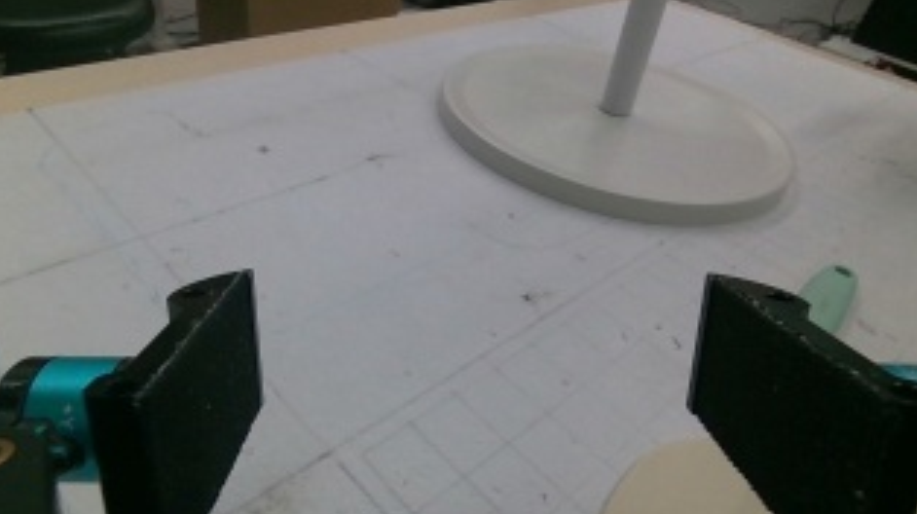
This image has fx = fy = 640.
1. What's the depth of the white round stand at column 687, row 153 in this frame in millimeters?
349 millimeters
